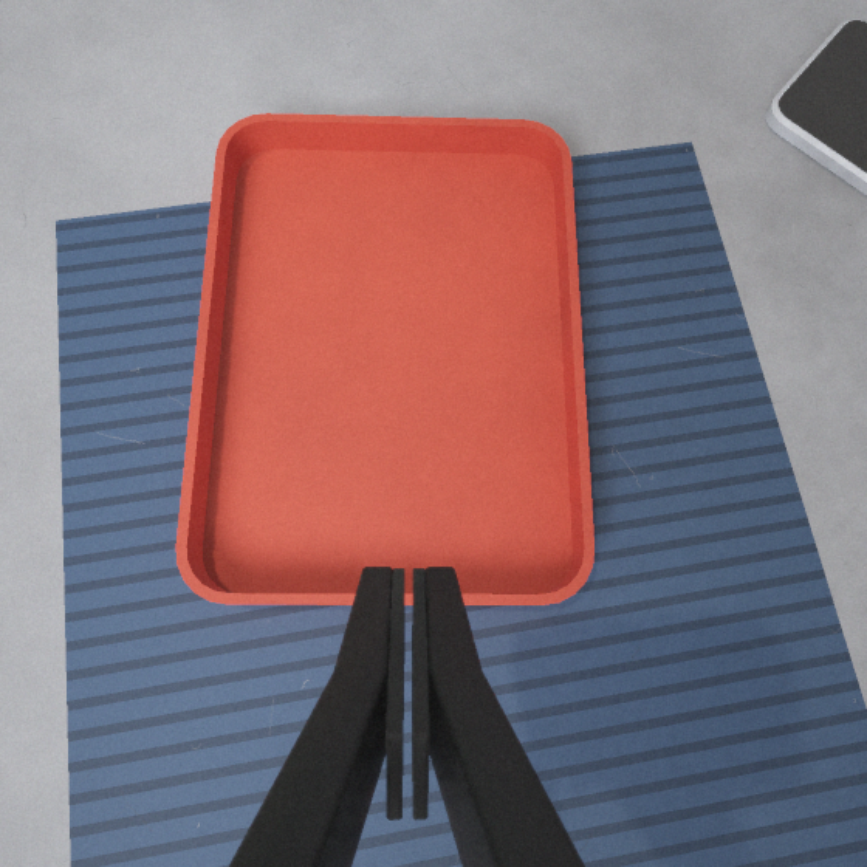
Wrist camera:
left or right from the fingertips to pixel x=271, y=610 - left
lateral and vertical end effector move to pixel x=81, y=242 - 0.125 m to the left, 0.029 m up
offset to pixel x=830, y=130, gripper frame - 0.170 m to the right, 0.068 m up, 0.208 m forward
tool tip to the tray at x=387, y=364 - 0.151 m
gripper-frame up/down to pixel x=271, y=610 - 0.080 m down
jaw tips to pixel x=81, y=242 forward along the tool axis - 0.184 m
